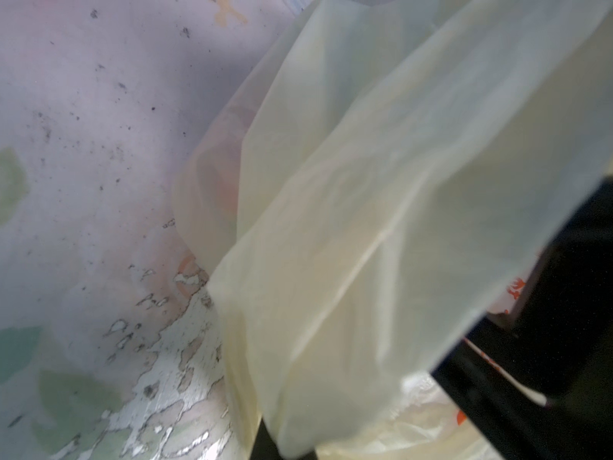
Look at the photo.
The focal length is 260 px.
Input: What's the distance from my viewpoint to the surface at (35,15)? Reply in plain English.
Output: It's roughly 9.4 cm from the lens.
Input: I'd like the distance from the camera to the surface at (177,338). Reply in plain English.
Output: Somewhere near 11.3 cm.
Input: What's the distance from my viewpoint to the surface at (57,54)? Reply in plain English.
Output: 9.7 cm, roughly.
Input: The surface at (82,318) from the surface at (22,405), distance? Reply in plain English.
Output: Roughly 3.2 cm.
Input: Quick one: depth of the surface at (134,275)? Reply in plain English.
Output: Close to 10.5 cm.
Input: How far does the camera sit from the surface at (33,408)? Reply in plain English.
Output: I'd say 8.2 cm.
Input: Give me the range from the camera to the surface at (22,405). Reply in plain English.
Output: The surface at (22,405) sits about 8.0 cm away.
